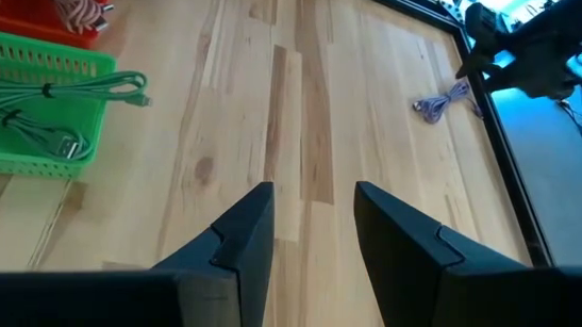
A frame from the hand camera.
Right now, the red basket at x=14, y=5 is 42.0 cm from the gripper tips.
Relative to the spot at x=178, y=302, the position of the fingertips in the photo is higher.
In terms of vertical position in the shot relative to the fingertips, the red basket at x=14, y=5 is further up.
